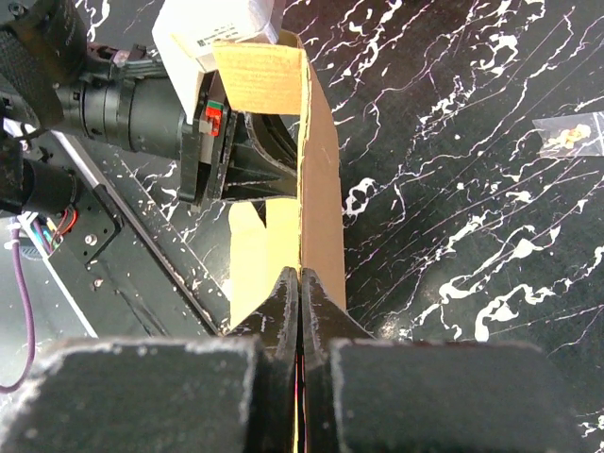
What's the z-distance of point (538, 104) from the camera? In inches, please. 13.5
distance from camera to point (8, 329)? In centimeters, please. 49.2
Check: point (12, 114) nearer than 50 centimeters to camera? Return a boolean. true
